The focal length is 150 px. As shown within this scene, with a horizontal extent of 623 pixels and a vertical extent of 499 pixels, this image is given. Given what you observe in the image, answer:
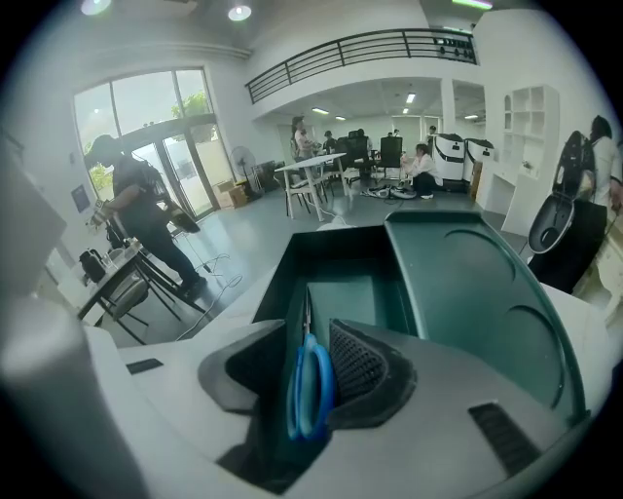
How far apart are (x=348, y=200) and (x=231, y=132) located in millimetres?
3883

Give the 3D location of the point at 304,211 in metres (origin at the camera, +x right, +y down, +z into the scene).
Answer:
(-0.087, -0.563, 2.347)

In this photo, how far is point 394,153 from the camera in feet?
8.197

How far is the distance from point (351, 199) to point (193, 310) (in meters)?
2.600

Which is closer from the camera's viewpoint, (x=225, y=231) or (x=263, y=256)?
(x=263, y=256)

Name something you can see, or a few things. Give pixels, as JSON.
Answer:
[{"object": "container", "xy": [341, 258]}, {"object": "person", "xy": [135, 211]}]

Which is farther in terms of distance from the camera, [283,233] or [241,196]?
[241,196]

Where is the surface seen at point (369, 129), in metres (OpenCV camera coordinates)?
(2.923, -5.681, 5.758)

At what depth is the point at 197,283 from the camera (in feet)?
4.569

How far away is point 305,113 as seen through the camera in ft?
13.473

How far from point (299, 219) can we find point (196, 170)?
328.6 cm

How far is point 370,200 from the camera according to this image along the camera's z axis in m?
2.206

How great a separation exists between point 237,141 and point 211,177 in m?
1.304

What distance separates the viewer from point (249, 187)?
3.892 m

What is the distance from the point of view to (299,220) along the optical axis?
6.850 ft

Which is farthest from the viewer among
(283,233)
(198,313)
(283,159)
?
(283,159)

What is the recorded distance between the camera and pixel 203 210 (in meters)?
3.403

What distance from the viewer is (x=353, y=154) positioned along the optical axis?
2.844 metres
